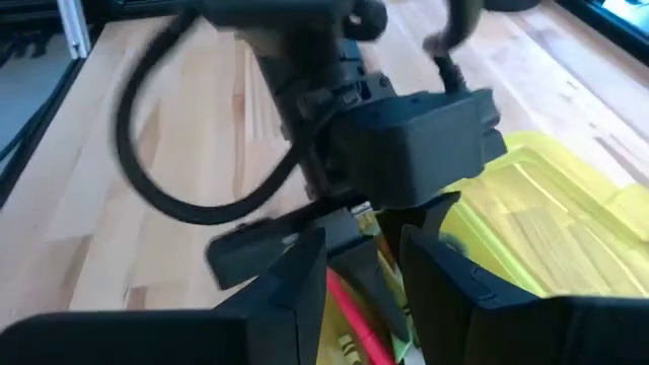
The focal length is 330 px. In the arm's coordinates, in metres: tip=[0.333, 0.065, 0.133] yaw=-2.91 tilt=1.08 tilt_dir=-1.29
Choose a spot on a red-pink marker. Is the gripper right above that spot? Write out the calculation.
Red-pink marker: at (349, 316)
Where the gripper would land: (366, 348)
Error right in the image ~ -0.011 m
Error up in the image ~ 0.020 m
Image right, in the arm's axes = (cos(yaw), sin(yaw)) = (cos(-2.91), sin(-2.91)) = (-0.973, -0.230)
Image up, in the arm's axes = (-sin(yaw), cos(yaw)) = (0.230, -0.973)
Move = error right * image right + error up * image up = -0.011 * (-0.973, -0.230) + 0.020 * (0.230, -0.973) = (0.015, -0.017) m
New position = tip + move = (0.333, 0.065) + (0.015, -0.017) = (0.348, 0.048) m
Length of the move = sqrt(0.015**2 + (-0.017)**2) = 0.023 m
Lined up (within 0.02 m)? 0.023 >= 0.02, so no
